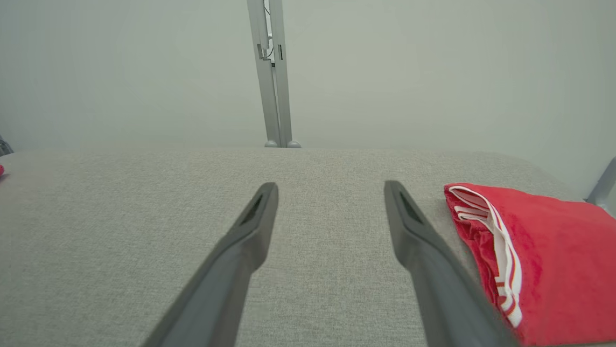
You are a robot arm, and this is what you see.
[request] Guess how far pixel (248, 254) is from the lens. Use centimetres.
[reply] about 8.1 centimetres
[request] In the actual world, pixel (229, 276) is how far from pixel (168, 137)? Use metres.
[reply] about 0.885 metres
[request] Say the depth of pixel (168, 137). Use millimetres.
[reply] about 839 millimetres
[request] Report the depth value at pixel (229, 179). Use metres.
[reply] about 0.388 metres
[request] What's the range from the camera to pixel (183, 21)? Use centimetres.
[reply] about 64.9 centimetres
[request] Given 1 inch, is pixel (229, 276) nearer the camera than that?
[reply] nope
